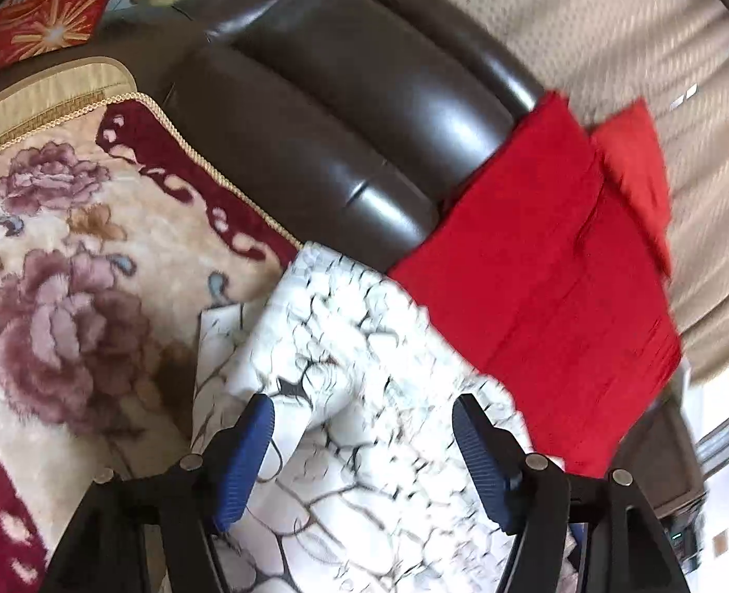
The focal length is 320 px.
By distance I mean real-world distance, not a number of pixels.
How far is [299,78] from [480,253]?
0.36m

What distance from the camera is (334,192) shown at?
0.37 metres

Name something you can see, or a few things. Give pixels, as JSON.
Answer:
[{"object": "red printed cushion", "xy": [35, 20]}, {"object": "floral sofa cover", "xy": [50, 291]}]

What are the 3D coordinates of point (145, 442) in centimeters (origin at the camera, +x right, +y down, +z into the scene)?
(-12.0, 7.8, 13.2)

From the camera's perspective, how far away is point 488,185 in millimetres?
399

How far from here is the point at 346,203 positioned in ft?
1.22

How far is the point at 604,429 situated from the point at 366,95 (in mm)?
798

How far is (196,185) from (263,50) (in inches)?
10.74

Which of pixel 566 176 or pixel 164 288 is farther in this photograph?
pixel 566 176

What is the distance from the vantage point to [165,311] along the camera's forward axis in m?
0.19

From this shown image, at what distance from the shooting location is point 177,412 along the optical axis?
0.515ft

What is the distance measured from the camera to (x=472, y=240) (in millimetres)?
404

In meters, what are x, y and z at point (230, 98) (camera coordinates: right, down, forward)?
(-0.172, -0.261, 0.333)

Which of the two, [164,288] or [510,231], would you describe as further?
[510,231]

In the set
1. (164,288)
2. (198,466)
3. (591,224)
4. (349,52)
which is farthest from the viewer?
(591,224)

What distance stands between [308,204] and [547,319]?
1.310ft

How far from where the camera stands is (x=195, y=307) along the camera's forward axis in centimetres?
21.0

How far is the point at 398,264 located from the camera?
0.39 m
